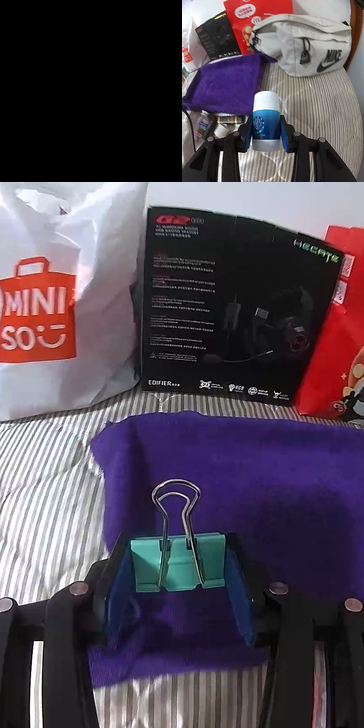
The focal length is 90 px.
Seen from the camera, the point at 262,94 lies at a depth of 4 inches.
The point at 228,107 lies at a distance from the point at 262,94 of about 5 inches.
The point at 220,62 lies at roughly 12 inches from the camera.
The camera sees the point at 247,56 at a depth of 11 inches.
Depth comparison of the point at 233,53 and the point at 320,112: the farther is the point at 233,53.
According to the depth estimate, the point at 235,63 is 12 inches from the camera.
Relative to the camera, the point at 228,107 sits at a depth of 7 inches.
